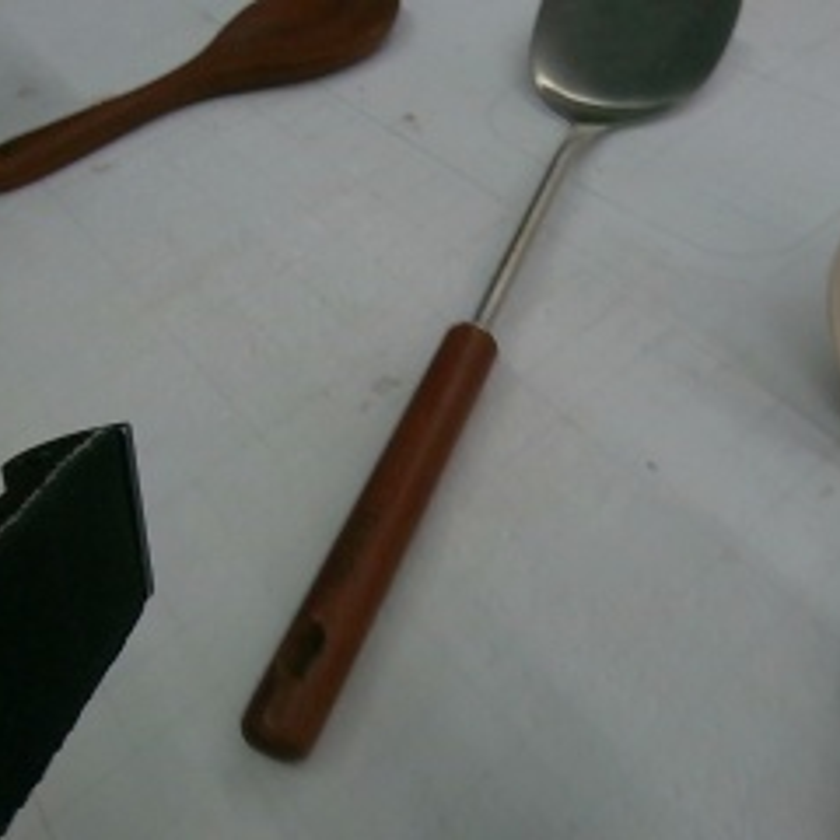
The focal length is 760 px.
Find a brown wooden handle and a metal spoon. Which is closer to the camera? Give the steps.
Brown wooden handle: at (323, 638), depth: about 17.6 cm
Metal spoon: at (628, 54), depth: about 31.0 cm
Depths: 17.6 < 31.0
Closer to the camera: brown wooden handle
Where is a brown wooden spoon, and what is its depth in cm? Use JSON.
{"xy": [292, 40], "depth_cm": 36.4}
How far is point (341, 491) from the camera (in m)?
0.22
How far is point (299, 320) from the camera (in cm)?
26.2
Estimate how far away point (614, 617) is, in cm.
18.6
